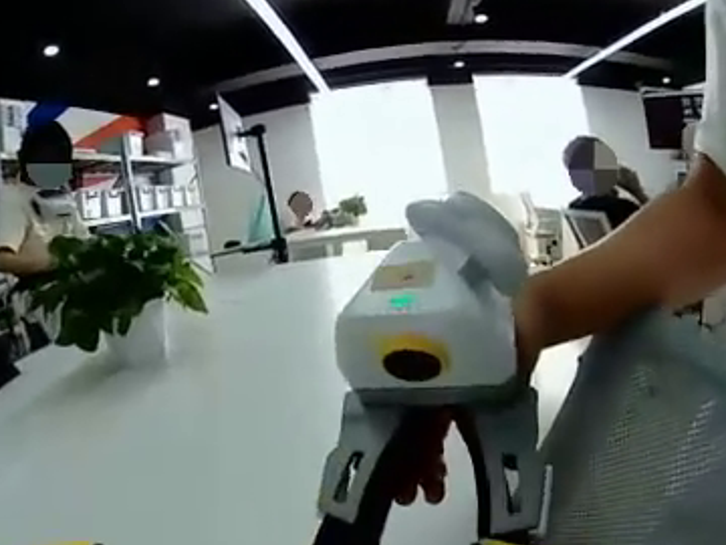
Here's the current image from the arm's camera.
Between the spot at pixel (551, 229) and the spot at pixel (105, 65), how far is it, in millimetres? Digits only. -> 5313
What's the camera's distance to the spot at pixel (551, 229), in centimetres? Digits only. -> 482.7
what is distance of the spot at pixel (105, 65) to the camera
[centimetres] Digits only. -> 356.7
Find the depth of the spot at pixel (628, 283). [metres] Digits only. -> 0.246
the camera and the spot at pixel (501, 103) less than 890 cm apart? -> yep
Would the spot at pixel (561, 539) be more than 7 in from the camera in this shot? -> yep
